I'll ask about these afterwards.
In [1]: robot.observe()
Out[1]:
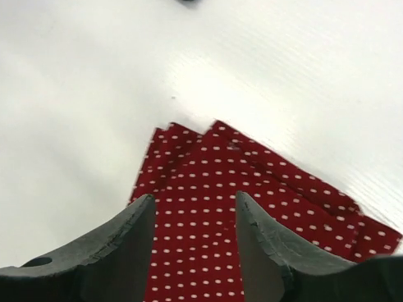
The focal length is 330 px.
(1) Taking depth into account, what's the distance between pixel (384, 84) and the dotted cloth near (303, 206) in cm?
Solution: Roughly 13.7 cm in a straight line.
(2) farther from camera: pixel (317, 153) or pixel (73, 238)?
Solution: Pixel (73, 238) is further away.
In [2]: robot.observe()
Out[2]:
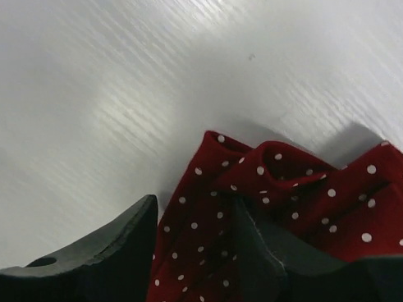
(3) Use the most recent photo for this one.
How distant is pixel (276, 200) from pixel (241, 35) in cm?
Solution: roughly 7.0 cm
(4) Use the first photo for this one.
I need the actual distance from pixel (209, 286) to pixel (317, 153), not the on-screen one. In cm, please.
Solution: That's roughly 16.3 cm.
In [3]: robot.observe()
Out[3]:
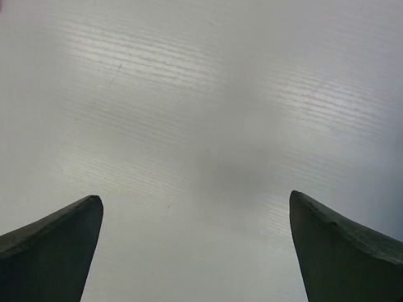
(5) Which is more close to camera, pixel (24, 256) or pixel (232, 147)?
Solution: Pretty sure it's pixel (24, 256).
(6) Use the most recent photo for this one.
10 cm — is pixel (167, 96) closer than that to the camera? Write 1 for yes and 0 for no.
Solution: 0
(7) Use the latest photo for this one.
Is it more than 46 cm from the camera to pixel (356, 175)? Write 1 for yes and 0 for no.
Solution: 0
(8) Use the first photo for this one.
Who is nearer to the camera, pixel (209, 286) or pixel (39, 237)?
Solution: Pretty sure it's pixel (209, 286).
